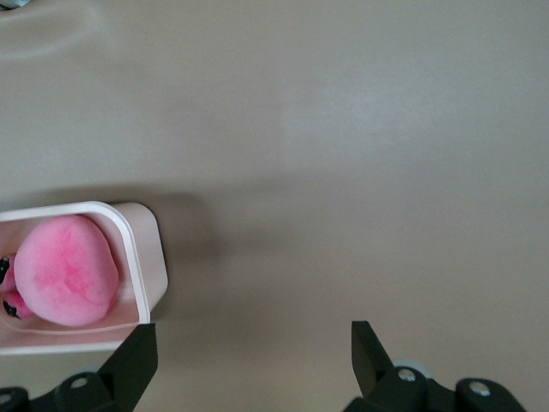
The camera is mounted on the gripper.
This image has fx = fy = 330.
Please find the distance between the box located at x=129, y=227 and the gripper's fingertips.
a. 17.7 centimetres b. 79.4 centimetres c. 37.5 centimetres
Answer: c.
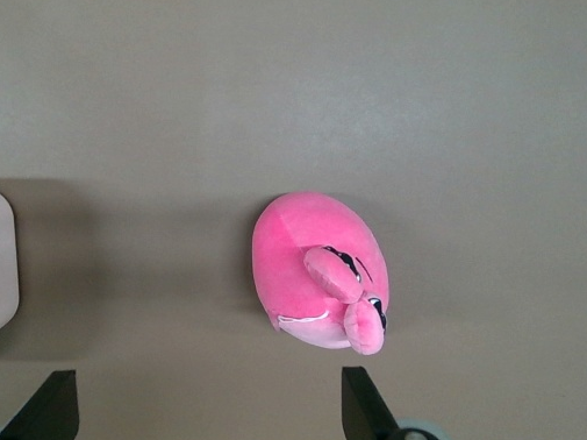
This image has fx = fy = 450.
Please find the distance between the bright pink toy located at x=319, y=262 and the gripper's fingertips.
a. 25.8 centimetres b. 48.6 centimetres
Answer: a.
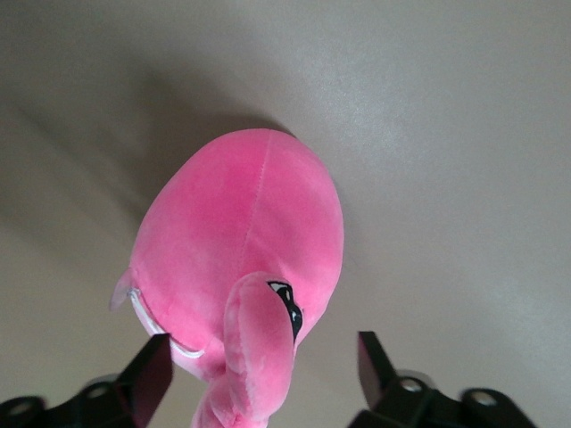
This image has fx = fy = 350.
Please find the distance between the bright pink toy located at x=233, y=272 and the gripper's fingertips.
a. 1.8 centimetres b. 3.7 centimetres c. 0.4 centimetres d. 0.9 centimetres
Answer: b.
